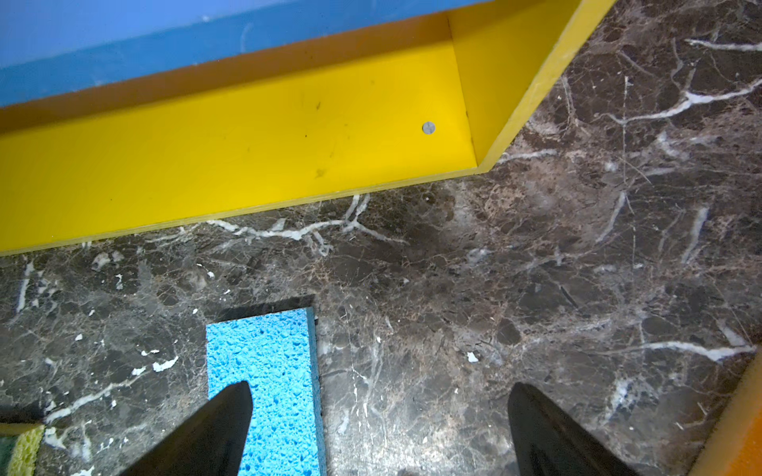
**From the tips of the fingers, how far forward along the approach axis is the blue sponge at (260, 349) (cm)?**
7.8 cm

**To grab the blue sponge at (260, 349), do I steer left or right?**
Left

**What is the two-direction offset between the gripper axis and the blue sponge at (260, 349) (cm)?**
8.2 cm left and 6.0 cm down

